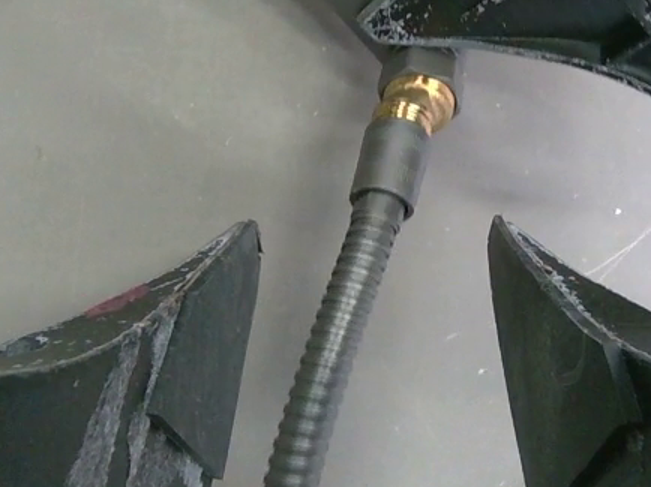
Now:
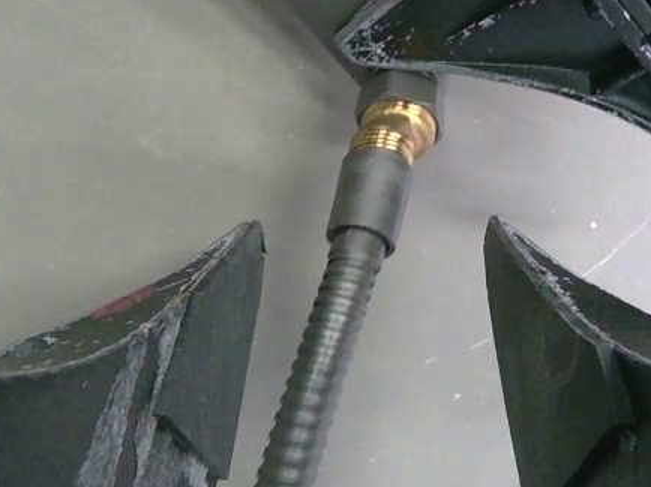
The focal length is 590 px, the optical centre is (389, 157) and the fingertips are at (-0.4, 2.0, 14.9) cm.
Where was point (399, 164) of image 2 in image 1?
[418, 133]
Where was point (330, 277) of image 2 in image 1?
[352, 236]
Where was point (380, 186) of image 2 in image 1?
[399, 152]
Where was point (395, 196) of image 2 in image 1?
[413, 162]
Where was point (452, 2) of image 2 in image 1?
out of view
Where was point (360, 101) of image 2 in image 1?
[382, 77]
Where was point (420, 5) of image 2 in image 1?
out of view
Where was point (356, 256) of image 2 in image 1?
[376, 216]
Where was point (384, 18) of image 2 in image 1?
out of view
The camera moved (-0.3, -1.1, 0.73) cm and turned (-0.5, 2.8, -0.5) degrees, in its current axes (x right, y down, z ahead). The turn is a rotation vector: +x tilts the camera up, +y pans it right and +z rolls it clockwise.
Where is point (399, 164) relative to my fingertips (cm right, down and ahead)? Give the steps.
Match in image 1: (418, 133)
Lens distortion: small
With the camera's turn undone = (418, 133) rotated by (0.5, -2.8, 0.5) degrees = (389, 128)
Shift in y = 128 - 164 = -36 px
Pixels from centre = 128 - 157 = -29 px
Depth = (focal length × move down - pixels from centre × move ahead) / shift = (590 × (-1.1) - (-29) × 0.73) / (-36) = (-649 - (-21.17)) / (-36) = -627.83 / (-36) = 17.4 cm
Right of the camera = (x - centre x) × depth / focal length = (399 - 389) × 17.4 / 590 = 0.3 cm
Down from the camera = (y - centre y) × depth / focal length = (164 - 157) × 17.4 / 590 = 0.2 cm
Offset = (right, down, depth) - fingertips = (0.3, 0.2, 17.4) - (-0.4, 2.0, 14.9) = (0.7, -1.8, 2.5) cm
If I closed now, would that point be between the fingertips? no
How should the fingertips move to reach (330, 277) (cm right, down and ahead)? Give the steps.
Match in image 1: (352, 236)
Lens distortion: small
With the camera's turn undone = (352, 236) rotated by (0.5, -2.8, 0.5) degrees = (322, 231)
Shift in y = 231 - 277 = -46 px
Pixels from centre = 231 - 157 = 74 px
Depth = (focal length × move down - pixels from centre × move ahead) / shift = (590 × (-1.1) - 74 × 0.73) / (-46) = (-649 - 54.02) / (-46) = -703.02 / (-46) = 15.3 cm
Right of the camera = (x - centre x) × depth / focal length = (330 - 389) × 15.3 / 590 = -1.5 cm
Down from the camera = (y - centre y) × depth / focal length = (277 - 157) × 15.3 / 590 = 3.1 cm
Offset = (right, down, depth) - fingertips = (-1.5, 3.1, 15.3) - (-0.4, 2.0, 14.9) = (-1.1, 1.1, 0.4) cm
If I closed now, would that point be between the fingertips? maybe
